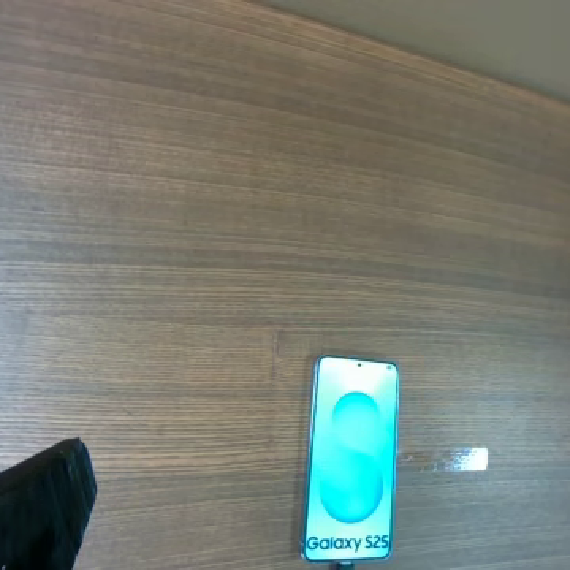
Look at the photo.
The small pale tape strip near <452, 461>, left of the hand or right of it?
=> Right
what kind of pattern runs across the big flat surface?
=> streaky wood grain
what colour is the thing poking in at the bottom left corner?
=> black
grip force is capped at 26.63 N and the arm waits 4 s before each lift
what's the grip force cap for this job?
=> 26.63 N
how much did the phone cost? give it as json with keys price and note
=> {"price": null, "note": "can't tell from the photo"}
